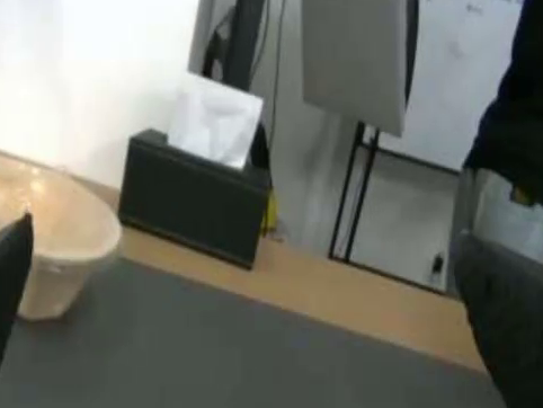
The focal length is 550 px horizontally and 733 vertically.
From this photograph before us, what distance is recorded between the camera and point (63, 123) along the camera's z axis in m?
0.869

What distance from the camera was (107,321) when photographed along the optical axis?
490mm

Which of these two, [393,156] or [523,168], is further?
[393,156]

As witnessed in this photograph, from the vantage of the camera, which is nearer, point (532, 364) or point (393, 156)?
point (532, 364)

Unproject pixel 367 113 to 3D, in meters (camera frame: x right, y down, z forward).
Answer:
(0.339, -0.245, 2.081)

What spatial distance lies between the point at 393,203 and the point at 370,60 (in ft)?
4.278

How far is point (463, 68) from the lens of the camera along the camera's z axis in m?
2.857

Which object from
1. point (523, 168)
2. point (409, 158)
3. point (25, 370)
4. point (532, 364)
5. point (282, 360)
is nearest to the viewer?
point (532, 364)

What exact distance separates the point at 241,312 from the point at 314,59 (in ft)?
5.522

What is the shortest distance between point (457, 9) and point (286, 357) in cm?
254.7

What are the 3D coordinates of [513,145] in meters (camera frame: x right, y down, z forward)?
(0.558, -0.099, 1.373)

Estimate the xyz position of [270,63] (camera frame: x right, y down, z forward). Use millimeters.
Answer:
(-18, -578, 3097)

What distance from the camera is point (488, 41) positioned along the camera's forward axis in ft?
9.257

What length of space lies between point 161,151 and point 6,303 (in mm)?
628

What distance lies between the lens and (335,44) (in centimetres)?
209.6

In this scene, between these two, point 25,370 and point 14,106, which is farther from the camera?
point 14,106

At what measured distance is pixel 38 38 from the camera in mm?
849

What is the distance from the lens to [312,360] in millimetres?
566

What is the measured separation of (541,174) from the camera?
4.353 ft

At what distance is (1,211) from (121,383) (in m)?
0.204

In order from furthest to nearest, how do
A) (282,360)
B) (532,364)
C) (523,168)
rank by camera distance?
(523,168) > (282,360) > (532,364)

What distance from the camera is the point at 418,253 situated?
3.250 meters

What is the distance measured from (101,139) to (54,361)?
0.513 m
